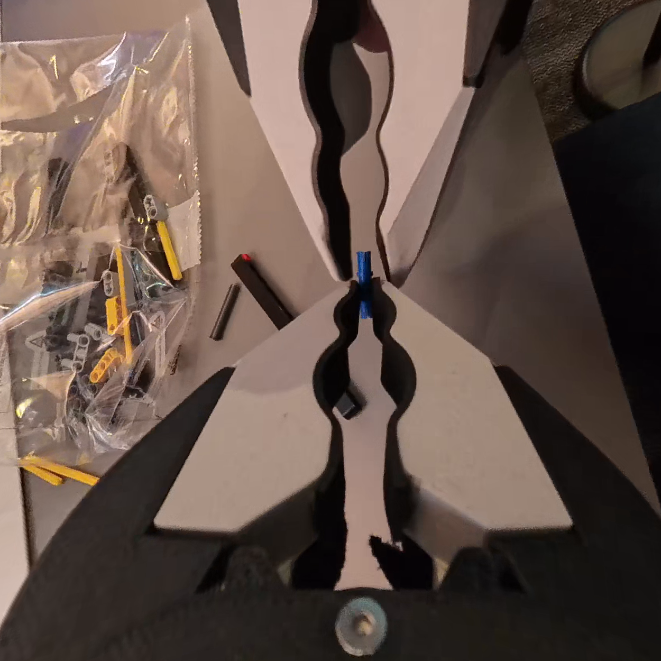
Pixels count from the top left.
measured depth of the point at <69, 299>: 25.0cm
measured depth of the point at <88, 13>: 30.5cm
measured depth of the point at <101, 250>: 27.4cm
